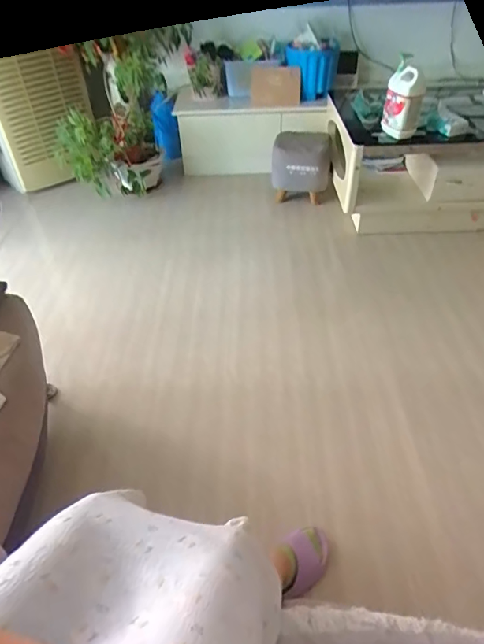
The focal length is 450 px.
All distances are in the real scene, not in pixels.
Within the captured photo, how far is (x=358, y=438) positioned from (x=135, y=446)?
627 millimetres

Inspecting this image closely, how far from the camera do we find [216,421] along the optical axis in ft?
4.34

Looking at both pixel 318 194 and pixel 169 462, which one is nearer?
pixel 169 462

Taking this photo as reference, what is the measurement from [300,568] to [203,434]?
0.48m

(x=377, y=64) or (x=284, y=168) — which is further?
(x=377, y=64)

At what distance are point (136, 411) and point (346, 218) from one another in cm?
114.7

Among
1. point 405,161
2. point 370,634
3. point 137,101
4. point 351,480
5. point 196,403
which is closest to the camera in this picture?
point 370,634

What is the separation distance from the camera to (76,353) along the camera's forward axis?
1.46 m

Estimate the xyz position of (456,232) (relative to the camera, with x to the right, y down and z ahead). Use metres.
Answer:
(0.854, -0.357, 1.793)

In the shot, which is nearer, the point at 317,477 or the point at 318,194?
the point at 317,477

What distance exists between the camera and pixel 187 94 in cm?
208.1

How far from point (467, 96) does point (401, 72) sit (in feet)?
1.75

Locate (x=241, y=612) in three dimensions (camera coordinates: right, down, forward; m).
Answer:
(0.000, 0.310, 0.478)

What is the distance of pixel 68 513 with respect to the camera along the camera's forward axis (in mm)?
586

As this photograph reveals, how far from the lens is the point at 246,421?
1.31 m

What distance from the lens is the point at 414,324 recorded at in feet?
5.16

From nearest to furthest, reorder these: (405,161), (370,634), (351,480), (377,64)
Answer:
1. (370,634)
2. (351,480)
3. (405,161)
4. (377,64)

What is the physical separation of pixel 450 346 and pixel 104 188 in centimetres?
155.6

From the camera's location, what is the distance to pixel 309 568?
0.93 metres

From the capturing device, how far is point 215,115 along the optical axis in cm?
206.8

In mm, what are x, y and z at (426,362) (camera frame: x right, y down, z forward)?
(599, 132, 1457)

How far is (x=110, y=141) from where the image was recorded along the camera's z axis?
1.99 metres

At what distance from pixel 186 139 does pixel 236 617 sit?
6.371 ft
